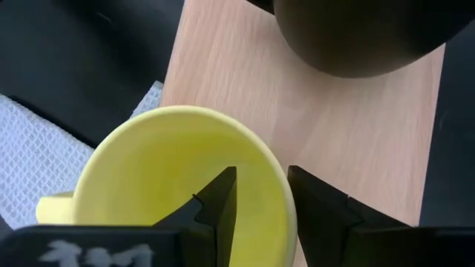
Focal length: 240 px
If the robot grabbed the handle near (x=54, y=209) when it meant to grab the yellow mug near (x=171, y=170), did it err to the right or left?
left

Would pulling the handle near (x=54, y=209) to the left bring it closer to the centre of the photo?
no

